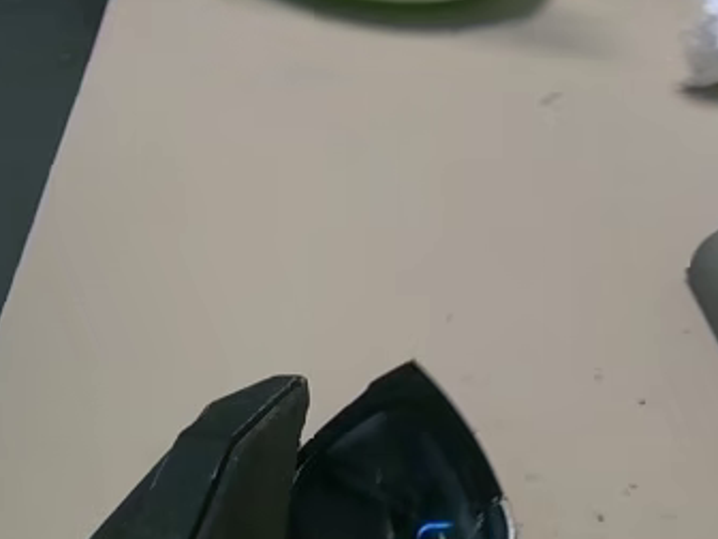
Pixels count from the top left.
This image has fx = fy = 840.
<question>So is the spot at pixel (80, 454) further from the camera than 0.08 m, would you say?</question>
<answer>yes</answer>
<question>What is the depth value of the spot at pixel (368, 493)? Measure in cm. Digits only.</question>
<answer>19.2</answer>
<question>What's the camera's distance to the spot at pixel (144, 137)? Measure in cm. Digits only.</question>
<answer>29.3</answer>
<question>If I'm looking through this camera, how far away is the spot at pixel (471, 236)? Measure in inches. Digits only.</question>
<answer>11.0</answer>
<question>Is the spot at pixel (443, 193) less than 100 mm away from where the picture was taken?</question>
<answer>no</answer>
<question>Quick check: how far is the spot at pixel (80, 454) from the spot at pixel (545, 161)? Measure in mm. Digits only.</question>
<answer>195</answer>
